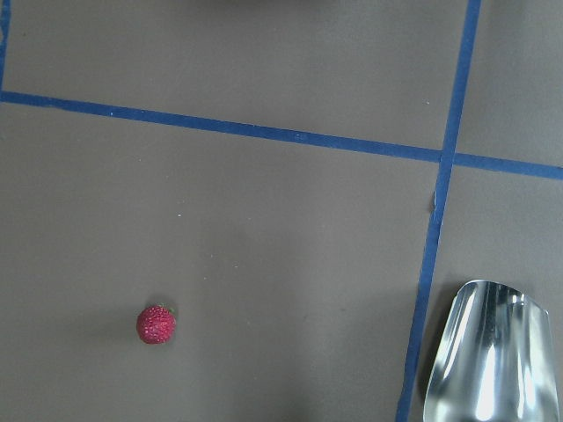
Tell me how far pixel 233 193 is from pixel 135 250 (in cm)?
10.1

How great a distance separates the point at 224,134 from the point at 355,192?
0.397ft

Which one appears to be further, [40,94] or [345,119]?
[40,94]

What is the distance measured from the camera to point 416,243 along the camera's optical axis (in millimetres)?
332

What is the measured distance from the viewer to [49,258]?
0.36m

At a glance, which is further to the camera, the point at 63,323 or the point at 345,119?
the point at 63,323

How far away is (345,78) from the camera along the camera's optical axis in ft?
1.09

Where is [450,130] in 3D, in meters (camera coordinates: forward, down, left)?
(0.327, -0.064, -0.135)

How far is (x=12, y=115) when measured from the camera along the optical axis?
14.33 inches

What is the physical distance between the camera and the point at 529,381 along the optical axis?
0.31m

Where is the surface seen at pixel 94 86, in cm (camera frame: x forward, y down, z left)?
(35.6, -10.8, 16.5)

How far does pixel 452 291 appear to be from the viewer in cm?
33.1

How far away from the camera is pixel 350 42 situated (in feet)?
1.09

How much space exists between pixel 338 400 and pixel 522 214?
214mm

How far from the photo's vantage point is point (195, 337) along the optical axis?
1.163 ft

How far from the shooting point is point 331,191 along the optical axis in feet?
1.11

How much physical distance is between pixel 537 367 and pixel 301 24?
1.087 ft

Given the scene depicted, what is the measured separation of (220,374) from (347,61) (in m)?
0.29

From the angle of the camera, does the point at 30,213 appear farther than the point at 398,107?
Yes

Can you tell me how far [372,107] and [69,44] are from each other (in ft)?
0.88

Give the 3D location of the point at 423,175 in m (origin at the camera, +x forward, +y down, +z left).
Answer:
(0.330, -0.028, -0.114)
